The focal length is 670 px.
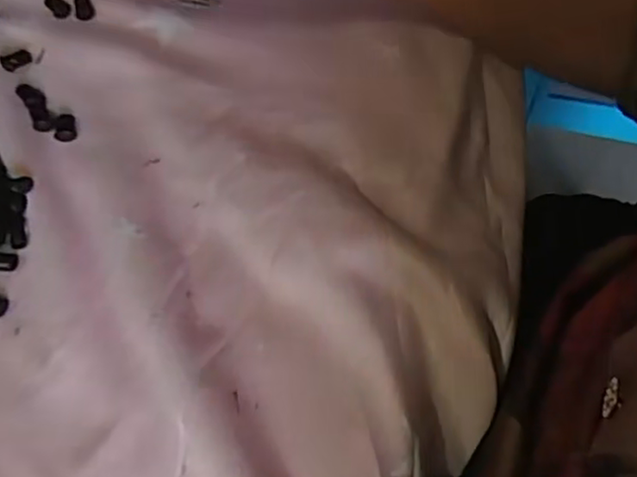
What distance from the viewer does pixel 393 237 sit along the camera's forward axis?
291 mm

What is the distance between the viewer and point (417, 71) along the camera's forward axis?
34.7 cm

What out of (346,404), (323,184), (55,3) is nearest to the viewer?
(346,404)

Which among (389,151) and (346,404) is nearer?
(346,404)

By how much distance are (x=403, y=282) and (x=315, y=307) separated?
0.039m

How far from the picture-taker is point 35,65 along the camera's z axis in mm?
372

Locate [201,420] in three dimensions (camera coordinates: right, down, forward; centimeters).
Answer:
(-4.2, 6.7, 26.3)

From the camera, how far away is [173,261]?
1.008 feet

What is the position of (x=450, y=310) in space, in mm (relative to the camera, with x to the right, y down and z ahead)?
(58, 31, 287)

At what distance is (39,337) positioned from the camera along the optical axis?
300mm

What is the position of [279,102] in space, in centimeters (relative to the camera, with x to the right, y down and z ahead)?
(-1.9, -7.1, 34.6)

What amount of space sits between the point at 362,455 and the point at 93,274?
14.0cm

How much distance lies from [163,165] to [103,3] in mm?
119

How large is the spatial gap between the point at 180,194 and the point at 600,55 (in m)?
0.222

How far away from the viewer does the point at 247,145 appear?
0.329m

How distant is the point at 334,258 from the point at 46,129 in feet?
0.545

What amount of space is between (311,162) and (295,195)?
2.4cm

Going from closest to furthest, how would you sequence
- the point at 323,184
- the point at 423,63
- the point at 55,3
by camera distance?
1. the point at 323,184
2. the point at 423,63
3. the point at 55,3

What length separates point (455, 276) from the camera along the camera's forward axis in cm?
28.9

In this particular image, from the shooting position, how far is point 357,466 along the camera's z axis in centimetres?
26.6

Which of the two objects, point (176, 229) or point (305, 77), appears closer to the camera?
point (176, 229)

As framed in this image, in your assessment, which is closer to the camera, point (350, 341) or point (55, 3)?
point (350, 341)

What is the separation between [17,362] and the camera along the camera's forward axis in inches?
11.70
